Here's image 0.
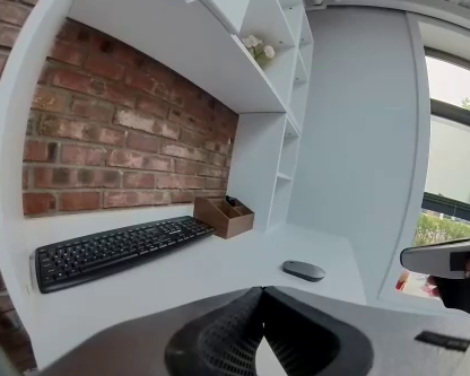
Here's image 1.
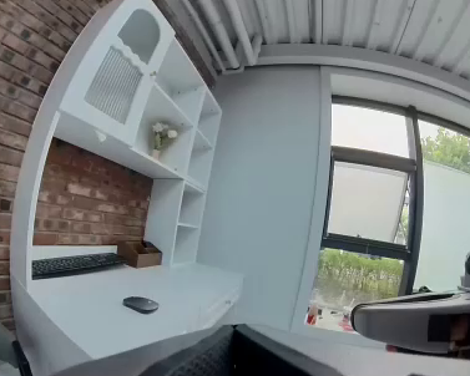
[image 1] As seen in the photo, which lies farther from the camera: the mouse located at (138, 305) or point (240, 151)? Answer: point (240, 151)
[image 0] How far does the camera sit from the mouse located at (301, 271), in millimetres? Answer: roughly 352 mm
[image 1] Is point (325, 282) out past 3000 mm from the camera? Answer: nope
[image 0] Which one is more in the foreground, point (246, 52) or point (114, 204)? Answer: point (246, 52)
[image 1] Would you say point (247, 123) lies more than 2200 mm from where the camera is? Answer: nope
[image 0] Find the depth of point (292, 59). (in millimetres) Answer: roughly 626 mm
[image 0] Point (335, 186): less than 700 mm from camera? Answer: nope
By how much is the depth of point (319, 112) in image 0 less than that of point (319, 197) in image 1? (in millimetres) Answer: 342 mm
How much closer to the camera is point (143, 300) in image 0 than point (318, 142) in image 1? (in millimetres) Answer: 1314 mm
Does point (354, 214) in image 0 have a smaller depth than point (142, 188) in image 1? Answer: yep
